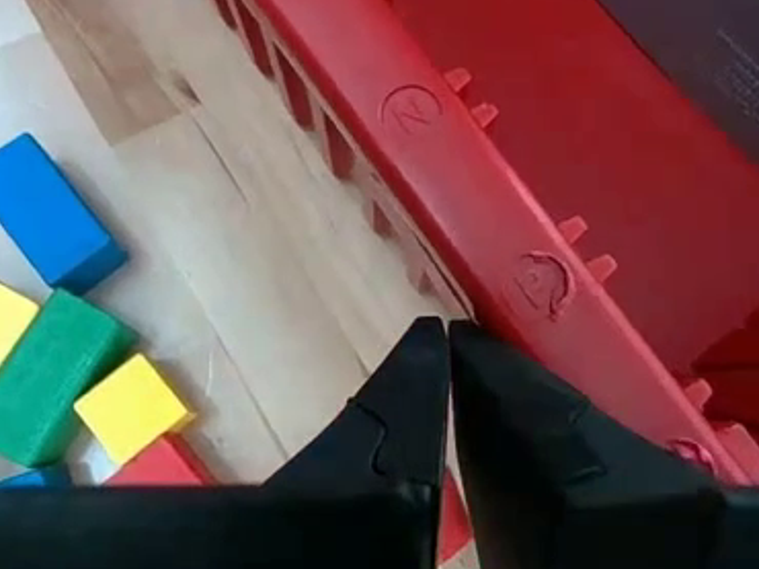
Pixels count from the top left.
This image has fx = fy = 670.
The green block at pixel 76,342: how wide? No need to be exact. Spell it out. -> three centimetres
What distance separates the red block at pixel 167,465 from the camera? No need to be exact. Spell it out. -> twenty-four centimetres
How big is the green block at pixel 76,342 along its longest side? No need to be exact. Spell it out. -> six centimetres
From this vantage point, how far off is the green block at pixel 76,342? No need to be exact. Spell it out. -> twenty-five centimetres
